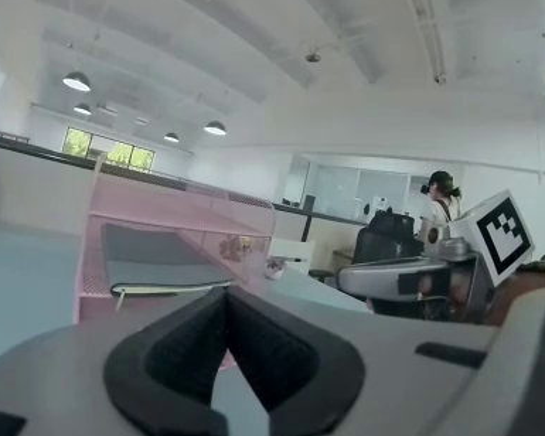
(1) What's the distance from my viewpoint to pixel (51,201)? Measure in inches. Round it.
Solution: roughly 17 in
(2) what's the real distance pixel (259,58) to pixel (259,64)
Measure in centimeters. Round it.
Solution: roughly 16 cm
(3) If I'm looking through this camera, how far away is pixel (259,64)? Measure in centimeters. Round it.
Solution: roughly 342 cm
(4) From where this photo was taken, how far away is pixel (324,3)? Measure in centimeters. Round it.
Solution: roughly 197 cm
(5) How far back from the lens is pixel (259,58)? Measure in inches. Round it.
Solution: roughly 128 in
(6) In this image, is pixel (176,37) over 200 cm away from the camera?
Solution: yes
